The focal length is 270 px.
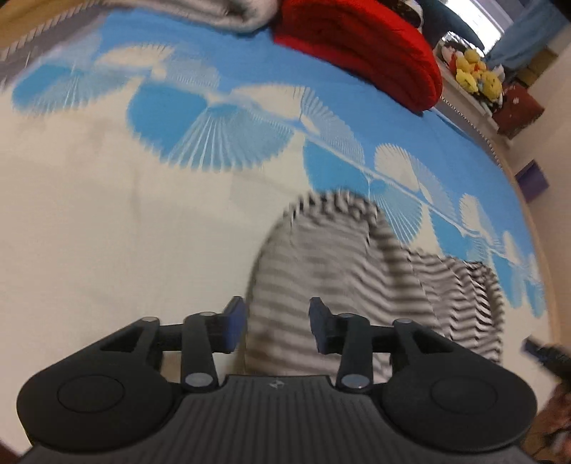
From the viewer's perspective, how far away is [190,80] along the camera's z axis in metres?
0.387

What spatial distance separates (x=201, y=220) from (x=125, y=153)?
0.139 metres

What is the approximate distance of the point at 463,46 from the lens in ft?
3.568

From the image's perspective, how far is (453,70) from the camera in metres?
1.077

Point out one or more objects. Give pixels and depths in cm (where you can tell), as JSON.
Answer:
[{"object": "small black-and-white striped garment", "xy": [342, 257]}, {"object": "grey folded blanket", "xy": [228, 14], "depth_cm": 50.2}, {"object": "folded red knit", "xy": [360, 46], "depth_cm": 57.9}]

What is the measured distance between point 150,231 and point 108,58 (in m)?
0.399

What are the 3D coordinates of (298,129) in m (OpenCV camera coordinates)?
(0.029, -0.187, 0.429)

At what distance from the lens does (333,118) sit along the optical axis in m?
0.497

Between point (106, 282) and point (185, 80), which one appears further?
point (185, 80)

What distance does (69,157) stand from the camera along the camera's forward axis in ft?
0.813

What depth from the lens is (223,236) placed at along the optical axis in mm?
292

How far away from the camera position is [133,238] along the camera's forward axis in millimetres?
249

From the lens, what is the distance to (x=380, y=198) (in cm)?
44.3

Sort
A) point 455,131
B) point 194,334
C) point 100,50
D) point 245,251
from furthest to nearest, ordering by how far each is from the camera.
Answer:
point 455,131 > point 100,50 > point 245,251 > point 194,334

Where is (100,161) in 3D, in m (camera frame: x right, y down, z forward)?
(-0.224, -0.097, 0.265)

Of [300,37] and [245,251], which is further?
[300,37]

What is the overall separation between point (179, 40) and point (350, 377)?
0.665 metres

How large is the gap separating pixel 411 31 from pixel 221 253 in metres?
0.816
